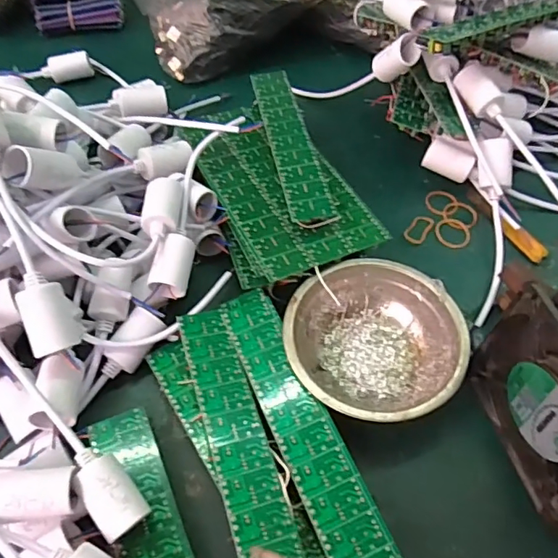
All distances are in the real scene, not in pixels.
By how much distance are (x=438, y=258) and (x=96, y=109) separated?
1.139ft

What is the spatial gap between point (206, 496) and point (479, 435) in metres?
0.197

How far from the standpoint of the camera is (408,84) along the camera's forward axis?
51.2 centimetres

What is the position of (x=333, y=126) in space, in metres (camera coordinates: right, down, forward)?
(0.062, -0.172, 0.566)

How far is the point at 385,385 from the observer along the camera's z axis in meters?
0.376

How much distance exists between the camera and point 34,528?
292mm

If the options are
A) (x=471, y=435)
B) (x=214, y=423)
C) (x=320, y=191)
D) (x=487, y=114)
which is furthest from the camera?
(x=487, y=114)

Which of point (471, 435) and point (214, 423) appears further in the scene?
point (471, 435)

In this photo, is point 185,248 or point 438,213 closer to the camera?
point 185,248

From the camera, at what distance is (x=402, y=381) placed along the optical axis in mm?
376

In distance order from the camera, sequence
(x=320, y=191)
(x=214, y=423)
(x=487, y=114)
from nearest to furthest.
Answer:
(x=214, y=423) < (x=320, y=191) < (x=487, y=114)

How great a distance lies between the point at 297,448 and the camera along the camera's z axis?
0.321 meters

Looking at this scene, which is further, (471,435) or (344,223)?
(344,223)

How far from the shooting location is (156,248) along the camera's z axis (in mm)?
379

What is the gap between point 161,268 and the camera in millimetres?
374

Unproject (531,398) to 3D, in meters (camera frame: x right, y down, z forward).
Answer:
(0.157, 0.075, 0.312)

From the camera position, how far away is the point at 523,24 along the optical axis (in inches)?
17.81

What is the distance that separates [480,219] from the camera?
0.475 m

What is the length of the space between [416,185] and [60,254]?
0.344 m

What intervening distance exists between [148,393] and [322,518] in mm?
157

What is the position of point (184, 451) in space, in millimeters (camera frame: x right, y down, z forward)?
(-66, 119, 347)

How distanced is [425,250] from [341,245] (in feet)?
0.327

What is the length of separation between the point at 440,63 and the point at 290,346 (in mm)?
324
